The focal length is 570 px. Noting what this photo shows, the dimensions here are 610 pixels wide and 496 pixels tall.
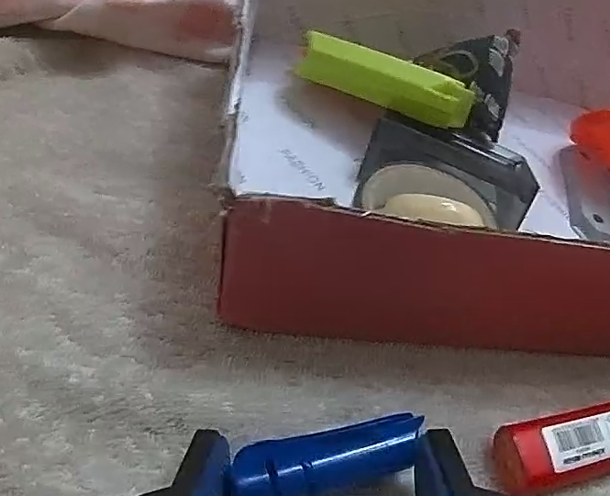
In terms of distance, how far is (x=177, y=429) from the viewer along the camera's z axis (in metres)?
0.125

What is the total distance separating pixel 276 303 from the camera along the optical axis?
143 millimetres

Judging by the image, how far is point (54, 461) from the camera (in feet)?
0.368

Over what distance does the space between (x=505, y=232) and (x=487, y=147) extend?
112mm

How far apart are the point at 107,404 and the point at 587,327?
0.454 feet

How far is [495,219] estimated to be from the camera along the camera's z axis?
0.585 ft

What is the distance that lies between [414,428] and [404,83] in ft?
0.408

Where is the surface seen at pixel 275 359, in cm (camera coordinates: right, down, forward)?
(-0.8, 2.9, 14.6)

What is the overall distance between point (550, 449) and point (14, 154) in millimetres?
199

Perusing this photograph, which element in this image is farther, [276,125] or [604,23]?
[604,23]

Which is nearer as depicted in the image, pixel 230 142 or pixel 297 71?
pixel 230 142

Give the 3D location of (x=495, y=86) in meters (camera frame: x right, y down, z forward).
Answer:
(0.079, -0.069, 0.220)

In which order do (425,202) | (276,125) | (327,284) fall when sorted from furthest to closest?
(276,125)
(425,202)
(327,284)

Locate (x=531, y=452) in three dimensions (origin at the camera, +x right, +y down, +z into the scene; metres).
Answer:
(0.057, 0.051, 0.126)

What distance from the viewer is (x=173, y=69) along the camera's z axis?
9.67 inches

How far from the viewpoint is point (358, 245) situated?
128 millimetres

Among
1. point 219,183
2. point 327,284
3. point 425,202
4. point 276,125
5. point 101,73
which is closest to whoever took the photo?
point 219,183

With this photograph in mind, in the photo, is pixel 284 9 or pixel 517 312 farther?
pixel 284 9

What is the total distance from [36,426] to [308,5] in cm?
21.2

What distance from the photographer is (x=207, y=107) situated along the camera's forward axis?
0.747ft

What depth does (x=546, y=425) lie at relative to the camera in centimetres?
13.2

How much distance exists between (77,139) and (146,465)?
0.432ft

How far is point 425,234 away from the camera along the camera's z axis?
0.409 feet
